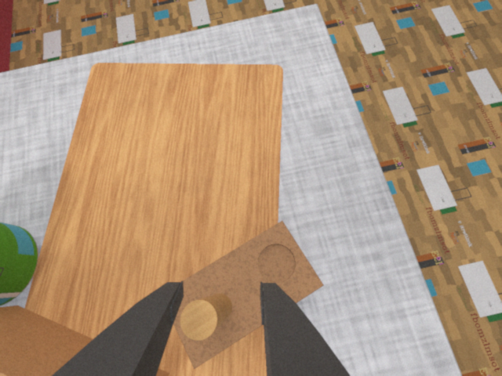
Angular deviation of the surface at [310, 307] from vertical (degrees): 90
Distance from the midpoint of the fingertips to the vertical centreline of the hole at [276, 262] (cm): 2.8
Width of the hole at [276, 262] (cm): 2.5
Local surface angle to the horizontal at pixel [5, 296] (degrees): 90
